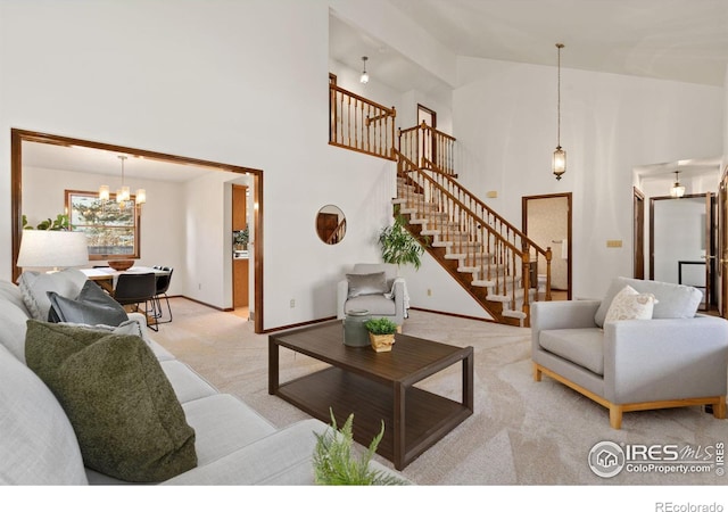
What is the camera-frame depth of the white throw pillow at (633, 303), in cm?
237.3
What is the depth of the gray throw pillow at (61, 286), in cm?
199.4
